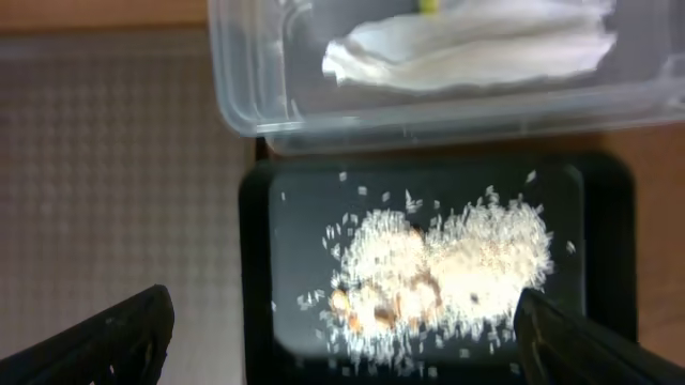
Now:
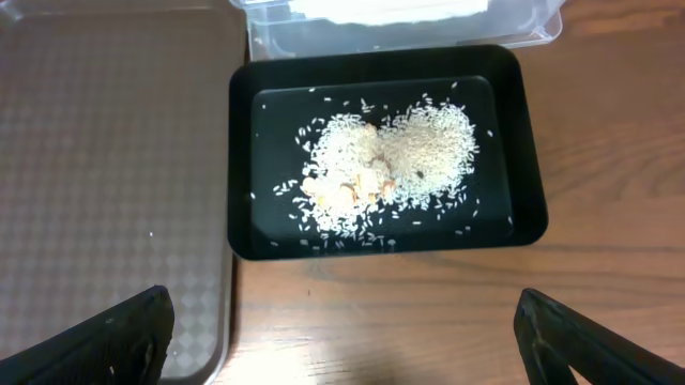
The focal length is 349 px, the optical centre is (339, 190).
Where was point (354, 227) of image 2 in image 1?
[390, 352]
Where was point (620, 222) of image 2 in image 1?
out of view
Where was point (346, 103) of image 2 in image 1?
[386, 196]
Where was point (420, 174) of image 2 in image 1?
[474, 298]
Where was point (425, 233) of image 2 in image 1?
[474, 365]
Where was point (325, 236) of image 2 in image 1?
[357, 361]
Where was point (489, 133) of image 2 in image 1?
[570, 245]
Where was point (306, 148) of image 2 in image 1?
[335, 252]
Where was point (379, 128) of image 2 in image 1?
[426, 233]
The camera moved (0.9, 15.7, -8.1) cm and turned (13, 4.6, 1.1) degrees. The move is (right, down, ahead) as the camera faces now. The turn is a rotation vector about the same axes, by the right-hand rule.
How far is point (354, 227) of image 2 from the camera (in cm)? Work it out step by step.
Same point in image 1: (390, 352)
Lens distortion: small
Without the rotation = (390, 352) rotated by (-13, -4.6, -1.1) degrees = (371, 458)
Shift in y = 458 - 227 = 231 px
Pixels from centre = 458 - 190 = 268 px
Depth = (focal length · move down - pixels from centre · move ahead) / shift = (349 · 15.7 - 268 · (-8.1)) / 231 = (5479.3 - (-2170.8)) / 231 = 7650.1 / 231 = 33.1 cm
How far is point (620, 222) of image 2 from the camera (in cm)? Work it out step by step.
Same point in image 1: out of view, so can't triangulate
Depth ≈ 32.5 cm
